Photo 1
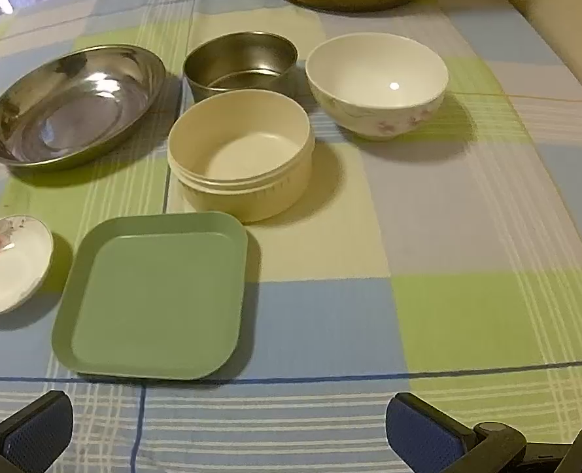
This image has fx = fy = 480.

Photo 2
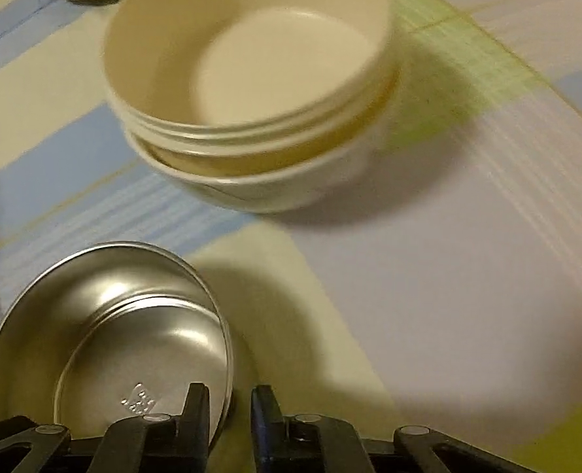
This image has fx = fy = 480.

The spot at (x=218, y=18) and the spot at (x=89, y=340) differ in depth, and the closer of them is the spot at (x=89, y=340).
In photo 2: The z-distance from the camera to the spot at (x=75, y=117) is 32cm.
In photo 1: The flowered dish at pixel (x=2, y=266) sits 38cm from the camera.
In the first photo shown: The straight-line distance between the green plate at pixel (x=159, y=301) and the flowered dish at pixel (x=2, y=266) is 16cm.
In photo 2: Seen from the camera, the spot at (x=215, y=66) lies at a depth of 23cm.
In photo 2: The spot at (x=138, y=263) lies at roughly 18cm from the camera.
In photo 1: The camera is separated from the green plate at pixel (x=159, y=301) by 35cm.
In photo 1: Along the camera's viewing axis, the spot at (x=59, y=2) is 75cm out.
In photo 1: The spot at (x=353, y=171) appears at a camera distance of 42cm.
